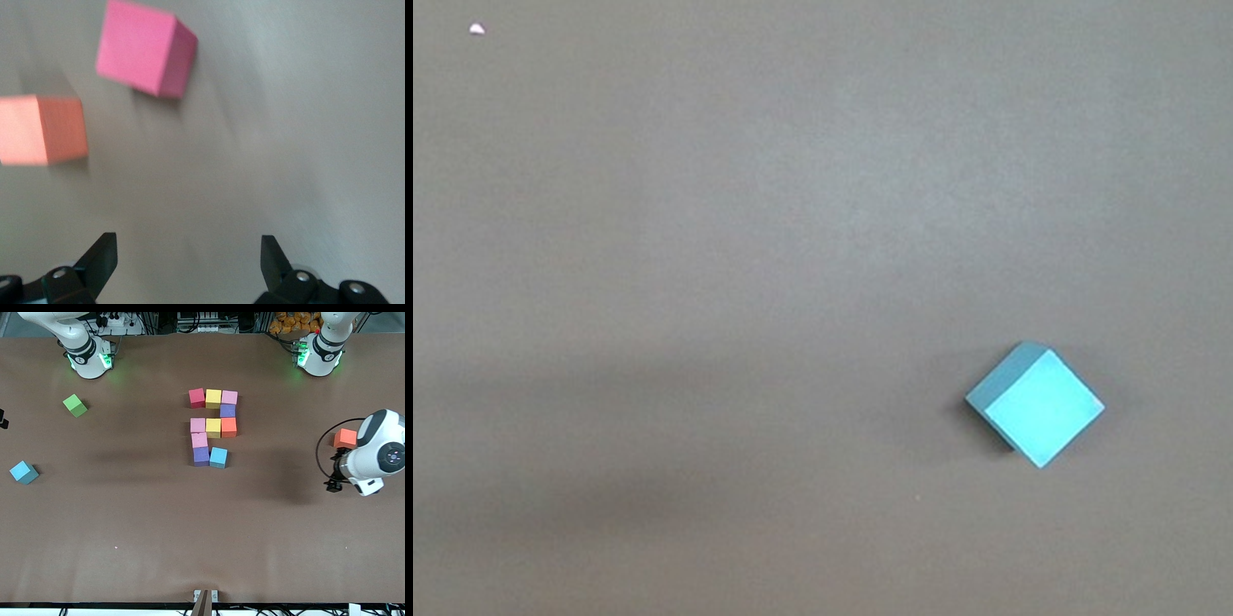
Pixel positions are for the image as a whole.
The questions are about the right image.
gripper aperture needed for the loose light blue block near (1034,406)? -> 74 millimeters
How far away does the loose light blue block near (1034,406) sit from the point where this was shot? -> 539 millimeters
